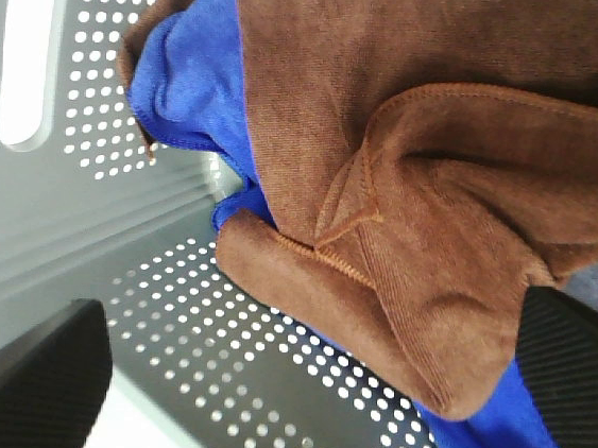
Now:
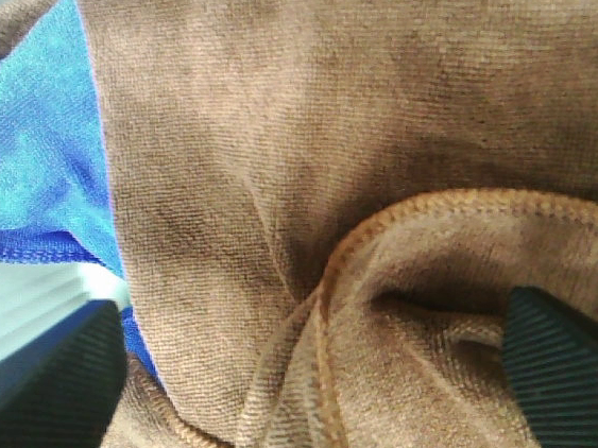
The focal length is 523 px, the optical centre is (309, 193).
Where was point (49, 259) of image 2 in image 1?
[194, 147]
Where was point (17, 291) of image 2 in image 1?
[167, 174]
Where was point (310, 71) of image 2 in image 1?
[369, 16]
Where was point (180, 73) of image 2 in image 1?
[290, 20]
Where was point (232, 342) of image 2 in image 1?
[313, 189]
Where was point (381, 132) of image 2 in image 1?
[408, 51]
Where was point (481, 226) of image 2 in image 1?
[463, 107]
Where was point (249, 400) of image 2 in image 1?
[324, 204]
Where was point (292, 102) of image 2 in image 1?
[358, 34]
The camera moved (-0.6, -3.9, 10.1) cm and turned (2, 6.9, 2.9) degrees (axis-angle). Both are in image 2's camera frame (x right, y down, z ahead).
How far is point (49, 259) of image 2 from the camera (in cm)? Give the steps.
Match in image 1: (194, 147)
Lens distortion: small
Corrected for the turn = (194, 147) rotated by (-2, -6.9, -2.9) degrees = (124, 172)
Disparity in y = 172 − 259 = -87 px
Pixels from centre = 172 − 193 = -21 px
Depth = (focal length × move down − pixels from centre × move ahead) / disparity = (523 × (-3.9) − (-21) × 10.1) / (-87) = (-2039.7 − (-212.1)) / (-87) = -1827.6 / (-87) = 21.0 cm
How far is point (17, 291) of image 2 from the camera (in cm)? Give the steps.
Match in image 1: (167, 174)
Lens distortion: small
Corrected for the turn = (167, 174) rotated by (-2, -6.9, -2.9) degrees = (96, 201)
Disparity in y = 201 − 291 = -90 px
Pixels from centre = 201 − 193 = 8 px
Depth = (focal length × move down − pixels from centre × move ahead) / disparity = (523 × (-3.9) − 8 × 10.1) / (-90) = (-2039.7 − 80.8) / (-90) = -2120.5 / (-90) = 23.6 cm
